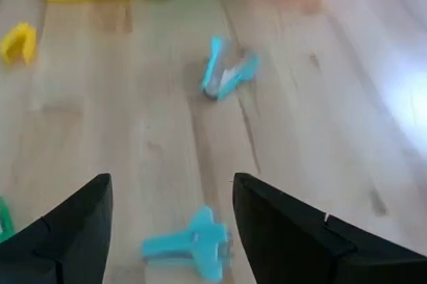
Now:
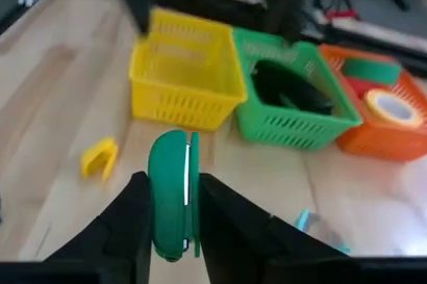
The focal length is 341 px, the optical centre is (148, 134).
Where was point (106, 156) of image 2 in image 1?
[23, 39]
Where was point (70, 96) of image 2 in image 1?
out of view
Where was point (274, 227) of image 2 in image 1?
on the gripper
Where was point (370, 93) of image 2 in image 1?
out of view
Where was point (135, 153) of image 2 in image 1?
[55, 32]
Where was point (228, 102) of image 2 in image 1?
out of view
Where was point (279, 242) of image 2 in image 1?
on the gripper
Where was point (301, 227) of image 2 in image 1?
[215, 53]
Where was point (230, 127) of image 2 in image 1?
out of view
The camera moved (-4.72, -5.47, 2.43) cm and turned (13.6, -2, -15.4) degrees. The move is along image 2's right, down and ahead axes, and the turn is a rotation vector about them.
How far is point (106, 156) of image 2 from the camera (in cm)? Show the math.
Same point in image 1: (23, 39)
Lens distortion: small
Corrected for the turn = (23, 39) rotated by (-13.6, 2, 15.4) degrees = (59, 96)
Parallax in y = 96 - 156 = -60 px
Pixels from centre = 96 - 134 = -38 px
Depth = (focal length × move down - pixels from centre × move ahead) / parallax = (341 × (-5.47) - (-38) × 2.43) / (-60) = (-1865.27 - (-92.34)) / (-60) = -1772.93 / (-60) = 29.5 cm
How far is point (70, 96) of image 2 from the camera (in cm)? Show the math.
Same point in image 1: out of view, so can't triangulate
Depth ≈ 35.3 cm
